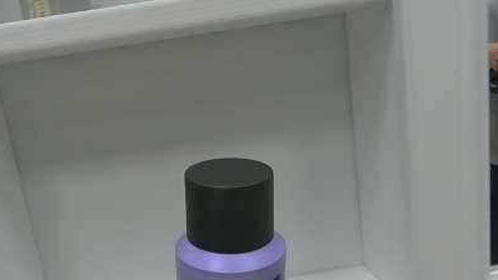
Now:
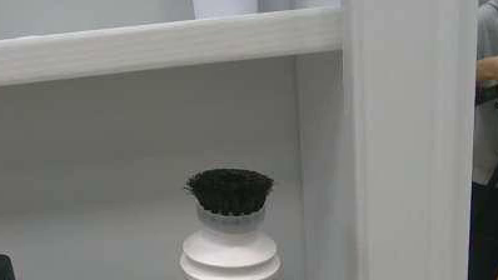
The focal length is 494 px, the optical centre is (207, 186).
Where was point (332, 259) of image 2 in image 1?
[384, 165]
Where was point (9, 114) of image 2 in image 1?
[124, 72]
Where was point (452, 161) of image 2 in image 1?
[474, 72]
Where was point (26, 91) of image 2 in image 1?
[138, 54]
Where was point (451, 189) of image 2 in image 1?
[474, 92]
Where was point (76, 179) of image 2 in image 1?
[176, 123]
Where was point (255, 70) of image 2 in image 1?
[313, 31]
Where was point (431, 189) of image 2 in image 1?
[459, 93]
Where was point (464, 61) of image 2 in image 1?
out of view
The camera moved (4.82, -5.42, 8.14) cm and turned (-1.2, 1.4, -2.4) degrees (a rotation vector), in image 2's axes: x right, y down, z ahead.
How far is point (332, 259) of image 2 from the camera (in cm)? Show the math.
In image 1: (384, 165)
Lens distortion: small
Corrected for the turn = (384, 165) rotated by (1.2, -1.4, 2.4) degrees = (372, 162)
Disparity in y = 162 − 259 = -97 px
Pixels from centre = 162 − 186 = -24 px
Depth = (focal length × move down − pixels from centre × move ahead) / disparity = (494 × (-5.42) − (-24) × 8.14) / (-97) = (-2677.48 − (-195.36)) / (-97) = -2482.12 / (-97) = 25.6 cm
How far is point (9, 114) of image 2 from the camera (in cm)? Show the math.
In image 1: (124, 72)
Lens distortion: small
Corrected for the turn = (124, 72) rotated by (1.2, -1.4, 2.4) degrees = (116, 57)
Disparity in x = 116 − 9 = 107 px
Pixels from centre = 116 − 207 = -91 px
Depth = (focal length × move right − pixels from centre × move ahead) / disparity = (494 × 4.82 − (-91) × 8.14) / 107 = (2381.08 − (-740.74)) / 107 = 3121.82 / 107 = 29.2 cm
